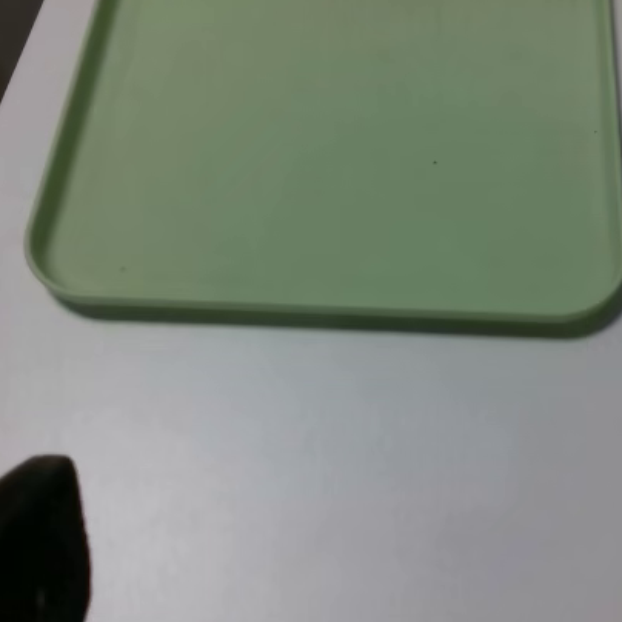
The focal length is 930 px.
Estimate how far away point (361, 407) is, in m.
0.370
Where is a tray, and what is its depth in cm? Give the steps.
Location: (344, 116)
Endpoints: (62, 121), (618, 121)
Span in pixels = 618 - 62 = 556 px
Physical span ~ 26.0 cm
Distance from the camera = focal length * physical span / span in pixels = 930 * 26.0 / 556 = 43.5 cm
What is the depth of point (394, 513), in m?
0.348
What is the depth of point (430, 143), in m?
0.438
